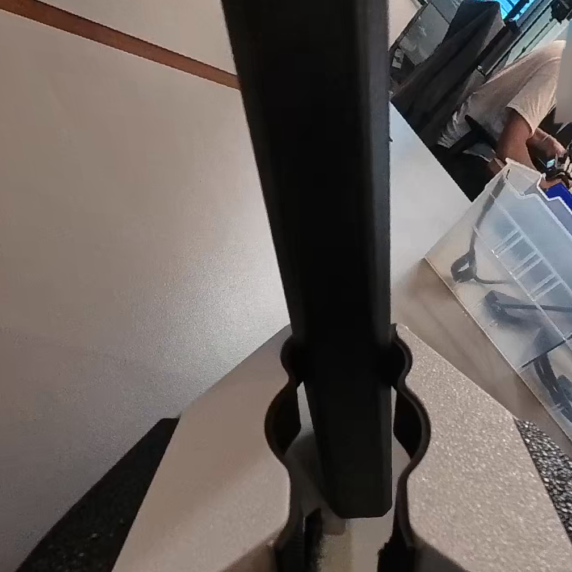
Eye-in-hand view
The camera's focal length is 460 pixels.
Looking at the spot at (499, 123) and the spot at (141, 219), the camera sits closer to the spot at (141, 219).
Looking at the spot at (372, 77) and the spot at (31, 420), the camera sits closer to the spot at (372, 77).
Looking at the spot at (492, 83) and the spot at (516, 533), the camera sits closer to the spot at (516, 533).
From the viewpoint of this photo, the spot at (340, 325) is 10 cm away.
